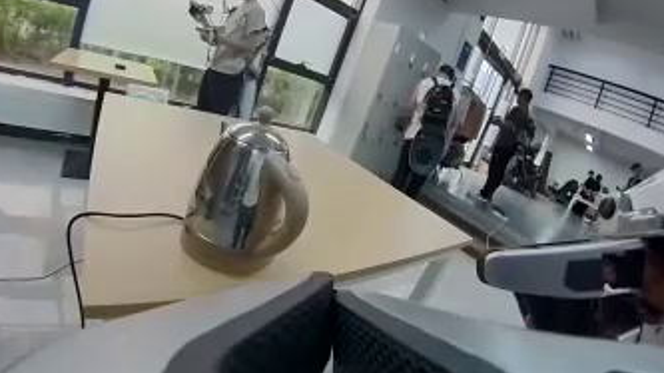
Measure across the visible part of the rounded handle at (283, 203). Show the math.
Physical size ~ 11.6 cm
Edge pixels: (278, 252), (288, 165)
Size in pixels = sqrt((288 - 278)**2 + (252 - 165)**2) = 88 px
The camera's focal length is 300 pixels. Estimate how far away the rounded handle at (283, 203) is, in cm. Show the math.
Distance = focal length * physical size / size in pixels = 300 * 11.6 / 88 = 39.5 cm
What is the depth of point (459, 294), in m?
2.137
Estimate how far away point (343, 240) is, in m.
0.634
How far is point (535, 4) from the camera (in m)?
2.840
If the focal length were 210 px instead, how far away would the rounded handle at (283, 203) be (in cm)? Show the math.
Distance = focal length * physical size / size in pixels = 210 * 11.6 / 88 = 27.7 cm
